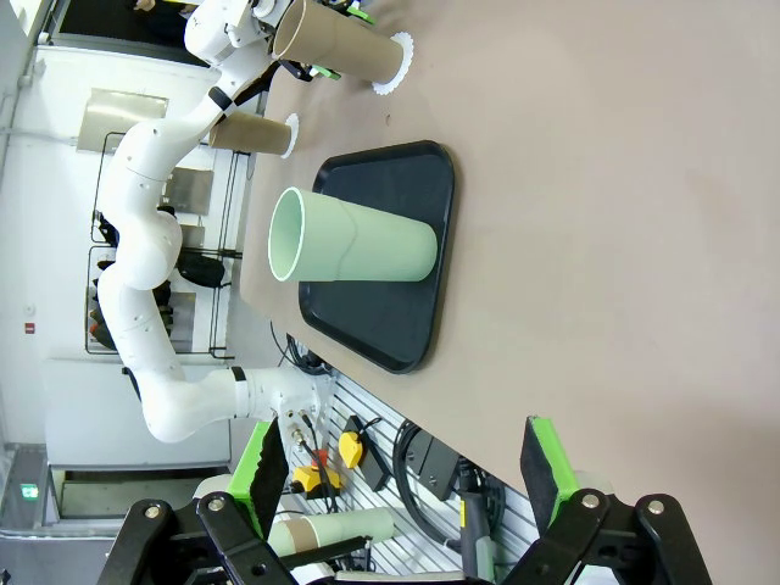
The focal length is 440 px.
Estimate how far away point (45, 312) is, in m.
3.303
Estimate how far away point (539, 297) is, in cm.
35.8
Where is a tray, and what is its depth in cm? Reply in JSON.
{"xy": [383, 319], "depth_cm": 54.5}
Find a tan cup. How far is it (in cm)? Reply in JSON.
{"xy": [315, 35], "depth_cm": 46.3}
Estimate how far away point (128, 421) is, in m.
4.005
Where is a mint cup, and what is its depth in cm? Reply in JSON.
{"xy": [326, 238], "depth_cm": 37.7}
